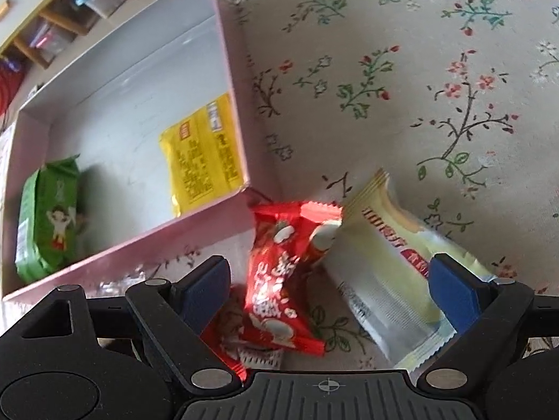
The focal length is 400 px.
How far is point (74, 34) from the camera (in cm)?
108.9
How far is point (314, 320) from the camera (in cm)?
19.4
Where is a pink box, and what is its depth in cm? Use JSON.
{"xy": [178, 55], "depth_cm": 30.7}
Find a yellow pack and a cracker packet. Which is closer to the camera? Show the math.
Yellow pack: at (199, 149), depth ≈ 23.1 cm
Cracker packet: at (378, 258), depth ≈ 18.1 cm
Comparison: 18.1 < 23.1
Closer: cracker packet
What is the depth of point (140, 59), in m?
0.323
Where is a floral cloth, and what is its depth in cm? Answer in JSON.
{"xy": [426, 35], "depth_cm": 23.4}
